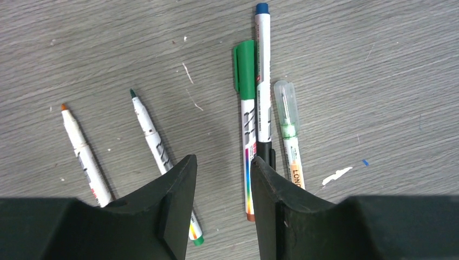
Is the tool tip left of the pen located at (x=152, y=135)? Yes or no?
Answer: No
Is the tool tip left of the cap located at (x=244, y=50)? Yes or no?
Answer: Yes
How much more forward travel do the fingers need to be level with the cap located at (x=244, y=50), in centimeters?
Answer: 6.8 cm
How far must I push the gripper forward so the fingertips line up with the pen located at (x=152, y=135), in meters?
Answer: 0.028 m
